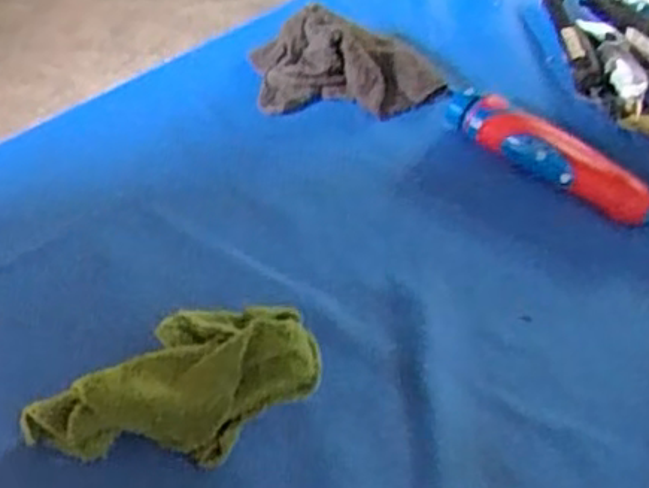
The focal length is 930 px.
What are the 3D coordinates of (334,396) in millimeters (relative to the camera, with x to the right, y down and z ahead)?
(4, 67, 417)

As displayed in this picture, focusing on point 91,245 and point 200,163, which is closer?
point 91,245

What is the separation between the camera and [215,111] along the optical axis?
0.56 m

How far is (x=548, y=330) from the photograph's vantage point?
1.494ft

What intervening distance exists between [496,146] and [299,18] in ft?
0.50

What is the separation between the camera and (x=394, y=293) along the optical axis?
0.47 metres

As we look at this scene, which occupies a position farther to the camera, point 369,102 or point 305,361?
point 369,102

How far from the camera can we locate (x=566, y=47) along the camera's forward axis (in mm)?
631

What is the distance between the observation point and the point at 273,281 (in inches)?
18.34

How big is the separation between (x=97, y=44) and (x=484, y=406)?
5.006 feet

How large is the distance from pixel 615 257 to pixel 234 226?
0.20 m

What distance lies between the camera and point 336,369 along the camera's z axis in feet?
1.40

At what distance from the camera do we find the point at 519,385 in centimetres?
42.9

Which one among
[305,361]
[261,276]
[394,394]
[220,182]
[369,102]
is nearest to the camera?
[305,361]

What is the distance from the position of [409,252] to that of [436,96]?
0.470 ft

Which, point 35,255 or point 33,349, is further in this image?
point 35,255

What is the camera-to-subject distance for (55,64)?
1729 mm

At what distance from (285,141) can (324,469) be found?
22.0 centimetres

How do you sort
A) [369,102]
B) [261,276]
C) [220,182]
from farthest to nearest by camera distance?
[369,102] > [220,182] > [261,276]

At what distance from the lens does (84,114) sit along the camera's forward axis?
556 mm

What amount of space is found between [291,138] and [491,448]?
22.7 cm

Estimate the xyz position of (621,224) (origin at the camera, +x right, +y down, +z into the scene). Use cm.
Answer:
(16.1, -1.1, 51.1)

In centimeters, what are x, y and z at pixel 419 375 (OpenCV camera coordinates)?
(4.3, 5.9, 42.9)
